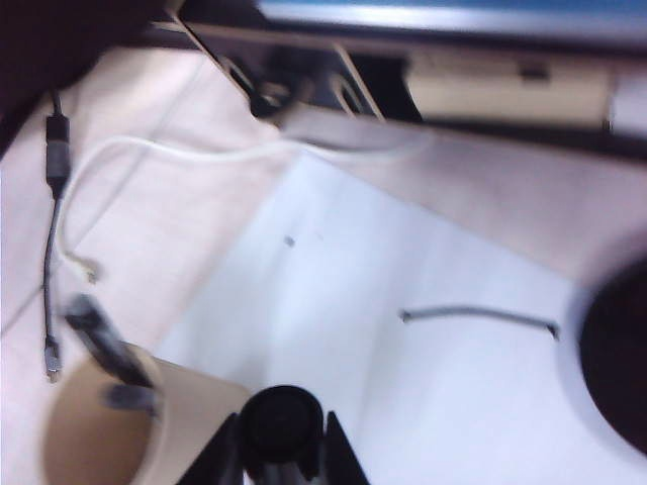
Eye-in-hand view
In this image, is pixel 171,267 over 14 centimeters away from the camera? Yes
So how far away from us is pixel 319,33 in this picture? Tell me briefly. It's 21.2 centimeters away.
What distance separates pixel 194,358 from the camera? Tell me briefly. I'd say 31.2 centimeters.
